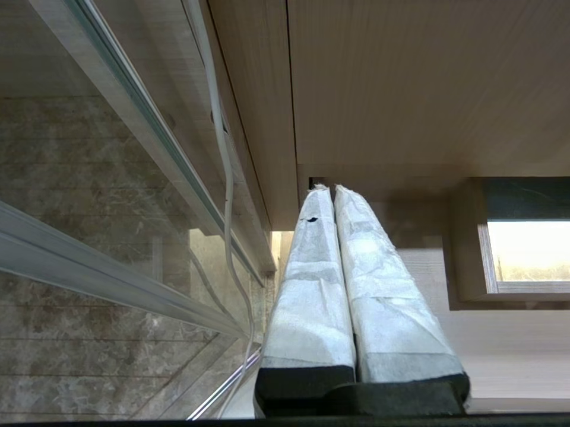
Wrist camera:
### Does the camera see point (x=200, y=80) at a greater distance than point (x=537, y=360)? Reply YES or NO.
NO

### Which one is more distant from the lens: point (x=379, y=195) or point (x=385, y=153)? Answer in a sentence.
It would be point (x=379, y=195).

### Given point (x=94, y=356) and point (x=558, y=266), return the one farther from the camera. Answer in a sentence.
Point (x=94, y=356) sits farther back.

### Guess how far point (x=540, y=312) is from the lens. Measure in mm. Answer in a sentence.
It's 672 millimetres away.

